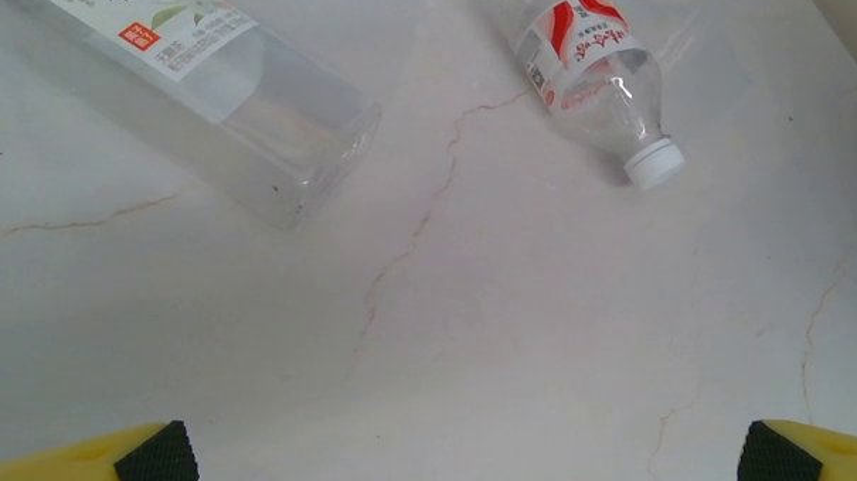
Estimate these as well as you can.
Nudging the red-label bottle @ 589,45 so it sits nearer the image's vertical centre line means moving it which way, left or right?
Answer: Left.
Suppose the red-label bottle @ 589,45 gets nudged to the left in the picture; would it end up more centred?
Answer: Yes.
